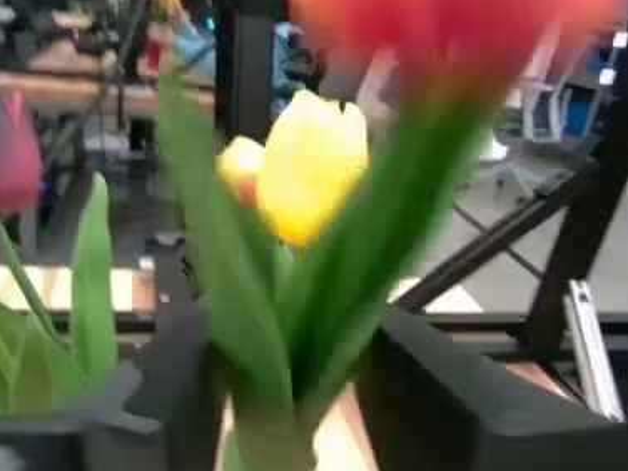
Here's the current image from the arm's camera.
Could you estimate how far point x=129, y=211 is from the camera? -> 2.32 meters
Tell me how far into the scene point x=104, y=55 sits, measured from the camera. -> 1.54 meters
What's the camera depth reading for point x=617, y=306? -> 2.76 meters
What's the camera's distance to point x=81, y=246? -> 0.19 meters
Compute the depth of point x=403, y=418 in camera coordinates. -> 0.08 meters
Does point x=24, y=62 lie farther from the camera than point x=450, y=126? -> yes
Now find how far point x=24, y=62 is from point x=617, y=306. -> 2.77 meters
